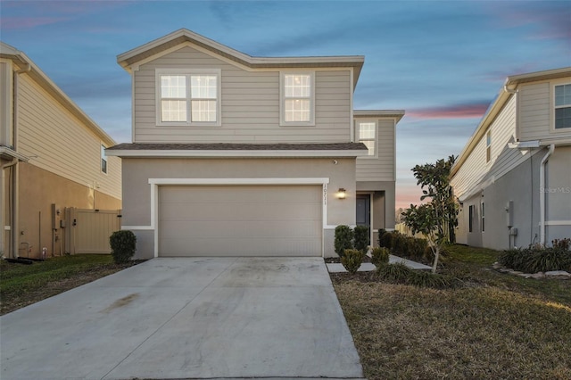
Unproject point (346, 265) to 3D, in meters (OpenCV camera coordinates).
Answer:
(1.33, 1.64, 8.88)

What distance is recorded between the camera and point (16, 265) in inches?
467

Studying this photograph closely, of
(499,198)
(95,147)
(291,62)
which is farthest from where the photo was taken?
(95,147)

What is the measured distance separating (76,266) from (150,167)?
10.9 feet

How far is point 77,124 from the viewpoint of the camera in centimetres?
1828

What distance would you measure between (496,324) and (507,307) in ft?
3.33

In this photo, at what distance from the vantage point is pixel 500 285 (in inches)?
316

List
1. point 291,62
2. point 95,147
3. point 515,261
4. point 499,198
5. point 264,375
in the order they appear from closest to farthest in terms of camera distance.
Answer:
point 264,375
point 515,261
point 291,62
point 499,198
point 95,147

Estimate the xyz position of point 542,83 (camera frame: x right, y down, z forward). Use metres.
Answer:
(7.82, -3.25, 12.47)

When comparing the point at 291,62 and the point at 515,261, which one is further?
the point at 291,62

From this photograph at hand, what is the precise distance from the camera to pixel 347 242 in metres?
10.9

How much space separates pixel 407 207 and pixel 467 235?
15.0m

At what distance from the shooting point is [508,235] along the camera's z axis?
46.6 feet

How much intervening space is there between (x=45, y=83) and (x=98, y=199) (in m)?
7.64

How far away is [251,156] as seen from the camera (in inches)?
455

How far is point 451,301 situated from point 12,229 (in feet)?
41.4

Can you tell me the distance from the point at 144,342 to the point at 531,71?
1292 centimetres

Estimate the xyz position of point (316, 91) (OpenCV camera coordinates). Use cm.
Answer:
(92, -295, 1223)

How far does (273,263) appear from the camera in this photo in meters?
10.5

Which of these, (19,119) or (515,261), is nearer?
(515,261)

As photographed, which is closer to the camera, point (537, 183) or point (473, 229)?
point (537, 183)

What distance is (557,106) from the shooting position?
488 inches

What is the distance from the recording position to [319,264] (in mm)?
10336
